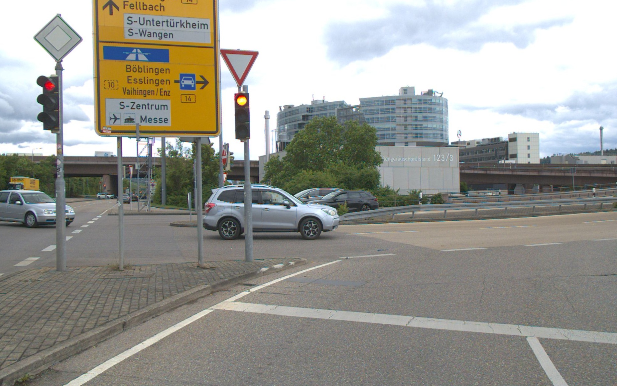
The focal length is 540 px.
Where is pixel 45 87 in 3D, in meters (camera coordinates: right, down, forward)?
(-4.54, -1.74, 9.32)

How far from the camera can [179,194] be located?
63694mm

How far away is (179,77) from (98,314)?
5257mm

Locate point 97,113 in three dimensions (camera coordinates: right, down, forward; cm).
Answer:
(-378, -136, 968)

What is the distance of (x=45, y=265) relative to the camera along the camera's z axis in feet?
37.7

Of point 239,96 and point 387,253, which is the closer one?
point 239,96

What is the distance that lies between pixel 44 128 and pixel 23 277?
8.05 ft

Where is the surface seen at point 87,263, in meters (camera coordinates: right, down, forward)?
(-4.79, 1.47, 11.74)

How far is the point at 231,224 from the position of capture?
1744 centimetres

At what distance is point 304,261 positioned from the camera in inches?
454

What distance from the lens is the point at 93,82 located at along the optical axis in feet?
31.4

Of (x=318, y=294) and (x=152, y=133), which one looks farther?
(x=152, y=133)

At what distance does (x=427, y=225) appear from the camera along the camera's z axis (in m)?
23.7

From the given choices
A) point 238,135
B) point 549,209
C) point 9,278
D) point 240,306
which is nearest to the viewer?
point 240,306

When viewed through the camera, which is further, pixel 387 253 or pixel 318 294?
pixel 387 253

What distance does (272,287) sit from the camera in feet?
28.0

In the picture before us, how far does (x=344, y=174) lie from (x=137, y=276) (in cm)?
4578

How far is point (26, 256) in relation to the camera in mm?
12970

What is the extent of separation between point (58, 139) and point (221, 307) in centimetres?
478

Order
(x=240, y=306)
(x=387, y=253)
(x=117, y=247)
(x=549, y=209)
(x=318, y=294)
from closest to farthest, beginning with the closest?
(x=240, y=306) < (x=318, y=294) < (x=387, y=253) < (x=117, y=247) < (x=549, y=209)

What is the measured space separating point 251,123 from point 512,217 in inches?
817

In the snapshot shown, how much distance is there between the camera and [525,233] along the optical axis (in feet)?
62.4

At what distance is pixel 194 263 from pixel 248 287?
9.87ft
